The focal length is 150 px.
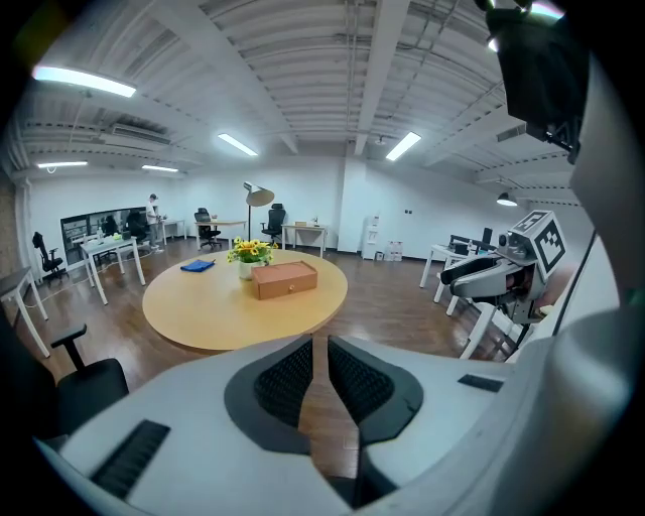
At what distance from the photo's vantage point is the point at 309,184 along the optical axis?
4073 millimetres

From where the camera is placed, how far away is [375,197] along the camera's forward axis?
13.313 ft

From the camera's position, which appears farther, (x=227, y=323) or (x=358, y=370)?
(x=227, y=323)

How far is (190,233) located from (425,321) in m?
6.670

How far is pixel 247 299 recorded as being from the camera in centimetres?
53.6

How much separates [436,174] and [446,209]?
1.119 meters

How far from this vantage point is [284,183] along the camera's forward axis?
4081 mm

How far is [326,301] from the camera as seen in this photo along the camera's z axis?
590 mm

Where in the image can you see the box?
(285, 279)

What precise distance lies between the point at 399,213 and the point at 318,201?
236.3 cm

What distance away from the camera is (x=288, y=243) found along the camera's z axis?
439.6 cm

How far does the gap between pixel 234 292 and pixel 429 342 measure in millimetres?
1799

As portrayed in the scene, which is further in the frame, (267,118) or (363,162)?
(363,162)

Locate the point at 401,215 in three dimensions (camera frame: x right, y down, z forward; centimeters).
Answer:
(225.9, -118.9, 409.3)

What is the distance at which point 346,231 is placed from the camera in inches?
167.54

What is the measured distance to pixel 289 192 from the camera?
13.563 feet

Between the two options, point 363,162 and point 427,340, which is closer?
point 427,340

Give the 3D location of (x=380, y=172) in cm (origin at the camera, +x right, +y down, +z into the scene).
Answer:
(161.9, -239.5, 392.7)
